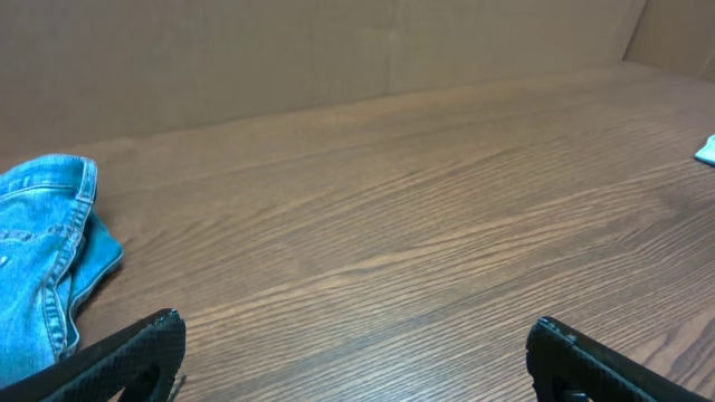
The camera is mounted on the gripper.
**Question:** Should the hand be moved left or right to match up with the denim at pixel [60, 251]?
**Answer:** left

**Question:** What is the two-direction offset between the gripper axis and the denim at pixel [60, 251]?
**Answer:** left: 9.2 in, down: 3.4 in

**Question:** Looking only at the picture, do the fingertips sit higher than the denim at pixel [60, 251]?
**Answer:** no

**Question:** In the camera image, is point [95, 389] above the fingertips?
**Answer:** no

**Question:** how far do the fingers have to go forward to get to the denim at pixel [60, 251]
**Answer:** about 6.4 in

